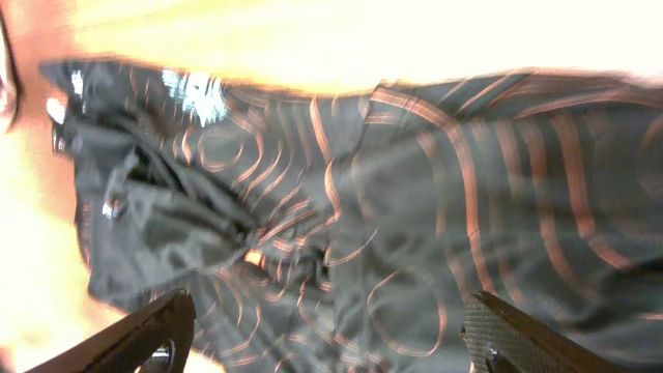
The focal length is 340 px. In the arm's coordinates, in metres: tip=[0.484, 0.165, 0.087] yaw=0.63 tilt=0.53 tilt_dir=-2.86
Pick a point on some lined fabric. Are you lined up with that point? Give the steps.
Lined fabric: at (410, 196)
Where the gripper would land: (410, 221)
Error right in the image ~ -0.001 m
Error up in the image ~ 0.013 m
Image right, in the arm's axes = (cos(yaw), sin(yaw)) = (cos(0.63), sin(0.63)) = (0.808, 0.589)
Image up, in the arm's axes = (-sin(yaw), cos(yaw)) = (-0.589, 0.808)
Move = error right * image right + error up * image up = -0.001 * (0.808, 0.589) + 0.013 * (-0.589, 0.808) = (-0.008, 0.010) m
Goal = tip + move = (0.484, 0.165) + (-0.008, 0.010) = (0.476, 0.175) m
Length of the move = sqrt((-0.008)**2 + 0.010**2) = 0.013 m
Lined up (within 0.02 m)? 0.013 < 0.02, so yes
